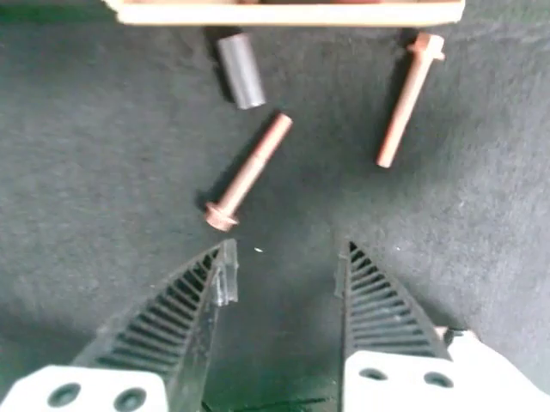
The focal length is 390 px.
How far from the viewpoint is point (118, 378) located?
0.072m

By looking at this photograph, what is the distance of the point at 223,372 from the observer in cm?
26.2

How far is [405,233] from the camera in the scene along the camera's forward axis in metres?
0.243

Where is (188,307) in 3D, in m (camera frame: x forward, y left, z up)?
(0.101, 0.020, -0.028)

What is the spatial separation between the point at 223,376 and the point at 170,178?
14.0 centimetres

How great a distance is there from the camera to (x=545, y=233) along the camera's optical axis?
25.3 centimetres

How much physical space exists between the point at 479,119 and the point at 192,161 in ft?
0.542

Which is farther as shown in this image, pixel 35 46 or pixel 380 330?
pixel 35 46

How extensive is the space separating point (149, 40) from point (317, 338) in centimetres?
20.6

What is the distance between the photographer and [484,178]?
0.237m

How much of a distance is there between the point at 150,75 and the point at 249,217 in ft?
0.310

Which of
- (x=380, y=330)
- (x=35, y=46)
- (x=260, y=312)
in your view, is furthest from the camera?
(x=260, y=312)

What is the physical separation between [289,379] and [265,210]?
0.410ft

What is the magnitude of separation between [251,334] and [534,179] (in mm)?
201

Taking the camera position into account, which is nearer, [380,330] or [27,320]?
[380,330]

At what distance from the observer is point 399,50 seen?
210mm

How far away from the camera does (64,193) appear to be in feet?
0.712

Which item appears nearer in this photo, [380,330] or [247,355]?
[380,330]

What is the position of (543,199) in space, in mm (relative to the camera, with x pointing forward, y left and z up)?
(245, -174, 0)

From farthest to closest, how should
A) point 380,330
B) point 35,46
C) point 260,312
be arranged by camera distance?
point 260,312 > point 35,46 > point 380,330

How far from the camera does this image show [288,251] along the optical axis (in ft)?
0.785

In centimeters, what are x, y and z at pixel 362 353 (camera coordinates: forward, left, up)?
(8.0, -2.0, -3.1)

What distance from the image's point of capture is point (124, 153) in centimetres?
21.4
